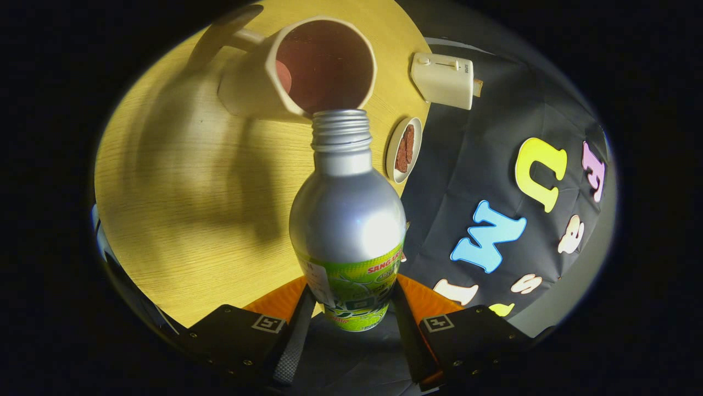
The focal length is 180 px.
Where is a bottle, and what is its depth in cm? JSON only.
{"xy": [347, 213], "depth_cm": 7.4}
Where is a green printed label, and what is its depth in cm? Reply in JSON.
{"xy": [350, 285], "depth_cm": 8.8}
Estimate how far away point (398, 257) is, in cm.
9.6
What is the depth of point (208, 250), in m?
0.170
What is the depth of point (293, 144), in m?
0.219
